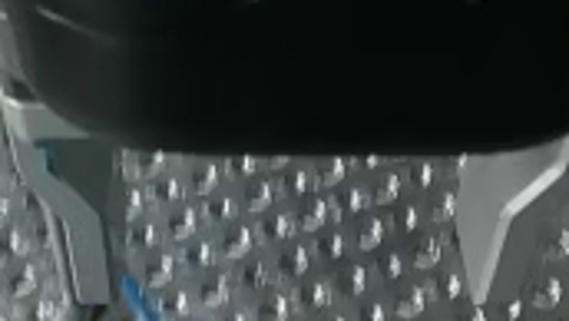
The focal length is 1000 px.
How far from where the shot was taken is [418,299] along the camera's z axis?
32.5 centimetres

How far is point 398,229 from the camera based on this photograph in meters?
0.343

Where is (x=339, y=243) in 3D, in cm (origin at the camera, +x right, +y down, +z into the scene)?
(1.8, 2.8, 33.7)

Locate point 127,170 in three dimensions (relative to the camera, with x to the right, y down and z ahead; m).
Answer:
(-0.055, 0.003, 0.350)

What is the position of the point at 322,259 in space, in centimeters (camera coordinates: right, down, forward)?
(1.3, 3.3, 33.5)

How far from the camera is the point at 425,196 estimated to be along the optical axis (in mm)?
352

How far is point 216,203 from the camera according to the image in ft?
1.130

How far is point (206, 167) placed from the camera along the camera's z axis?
1.157 feet

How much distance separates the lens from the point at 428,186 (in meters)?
0.355

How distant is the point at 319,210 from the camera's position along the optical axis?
345 mm

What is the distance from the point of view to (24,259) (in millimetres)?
327

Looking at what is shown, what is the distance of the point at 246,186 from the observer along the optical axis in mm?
349
